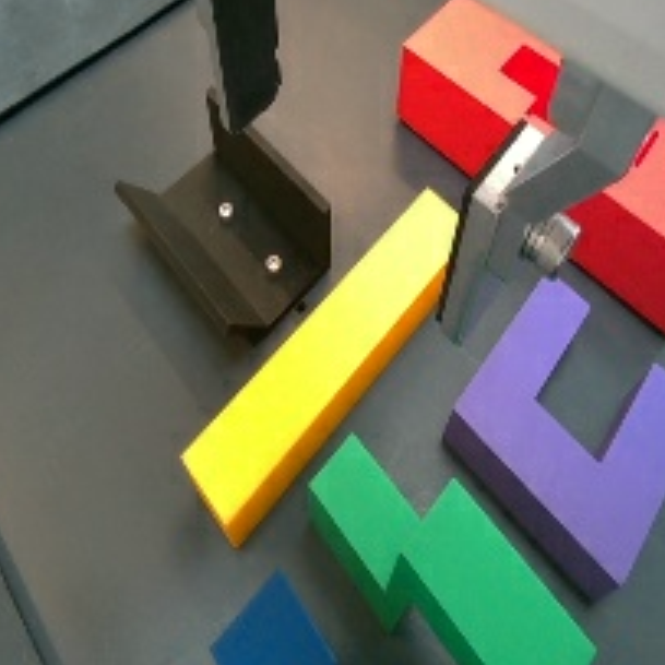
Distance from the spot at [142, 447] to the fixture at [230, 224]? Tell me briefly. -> Approximately 13.0 centimetres.
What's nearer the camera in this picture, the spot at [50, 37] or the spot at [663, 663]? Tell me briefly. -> The spot at [663, 663] is the nearer one.
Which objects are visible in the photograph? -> The photograph shows red, yellow, purple, green and blue blocks, a black angled bracket with two screws, and parts of a gripper on a dark grey surface.
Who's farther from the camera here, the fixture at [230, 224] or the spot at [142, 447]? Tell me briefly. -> That would be the fixture at [230, 224].
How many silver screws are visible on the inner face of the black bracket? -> Two screws.
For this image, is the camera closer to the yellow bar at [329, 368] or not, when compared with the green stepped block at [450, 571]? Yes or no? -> no
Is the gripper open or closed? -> The gripper is open.
